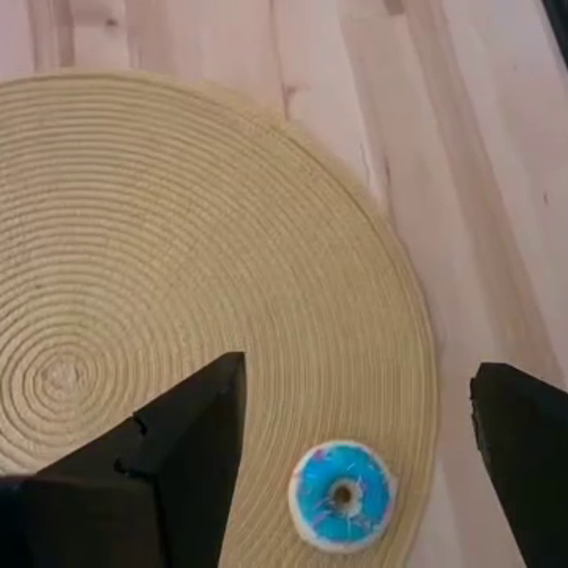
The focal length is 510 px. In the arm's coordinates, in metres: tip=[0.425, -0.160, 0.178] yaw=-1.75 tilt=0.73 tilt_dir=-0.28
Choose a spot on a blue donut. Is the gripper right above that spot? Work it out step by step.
Blue donut: at (340, 493)
Spot straight below the gripper: (312, 440)
Gap right in the image ~ 0.013 m
Gap up in the image ~ -0.024 m
Image right, in the arm's axes = (cos(yaw), sin(yaw)) = (cos(-1.75), sin(-1.75)) = (-0.178, -0.984)
Image up, in the arm's axes = (-sin(yaw), cos(yaw)) = (0.984, -0.178)
Move = gap right * image right + gap up * image up = 0.013 * (-0.178, -0.984) + (-0.024) * (0.984, -0.178) = (-0.026, -0.009) m
Target = tip + move = (0.425, -0.160) + (-0.026, -0.009) = (0.399, -0.169) m
Distance to move = sqrt((-0.026)**2 + (-0.009)**2) = 0.028 m
Lined up (within 0.02 m)? 0.028 >= 0.02, so no
